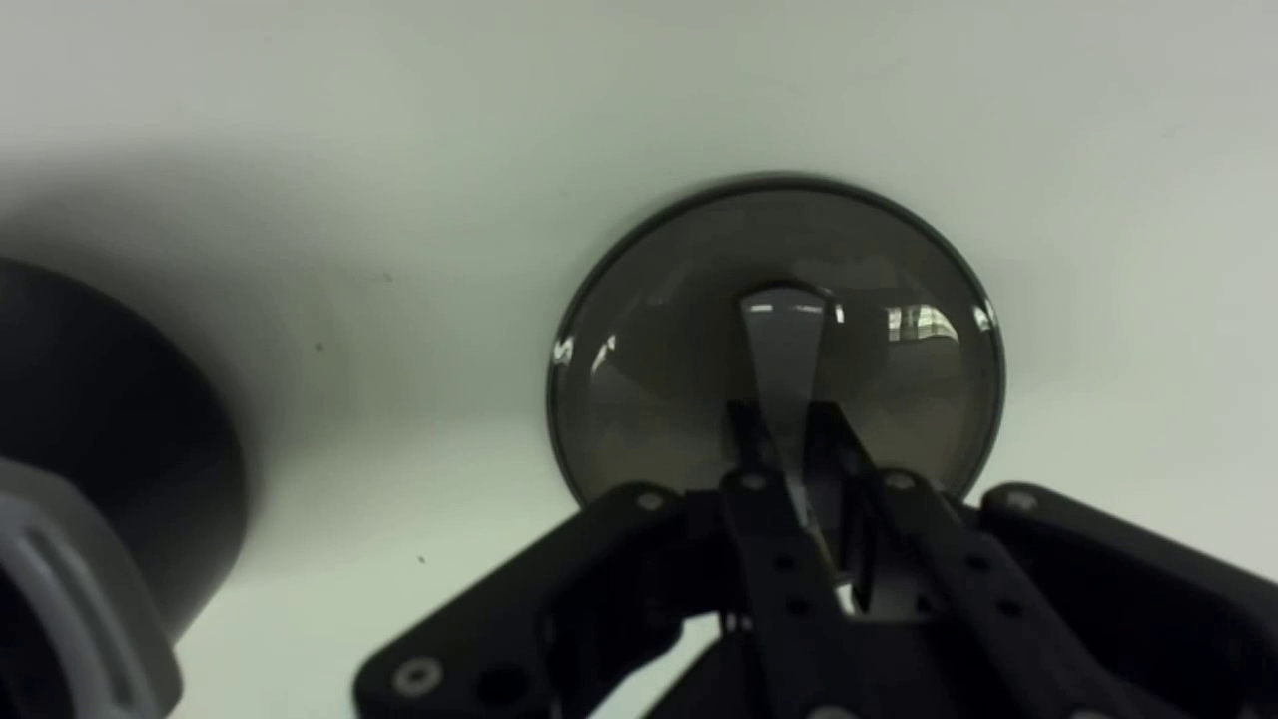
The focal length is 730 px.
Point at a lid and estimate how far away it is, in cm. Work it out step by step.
Position in the image: (650, 360)
Endpoints: (555, 340), (998, 334)
Size in pixels = √((998 − 555)² + (340 − 334)²) = 443 px
True size ≈ 10.8 cm
Depth = focal length × true size ÷ size in pixels = 730 × 10.8 ÷ 443 = 17.8 cm
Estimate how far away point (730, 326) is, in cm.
17.7
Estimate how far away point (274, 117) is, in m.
0.167
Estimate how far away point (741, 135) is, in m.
0.167
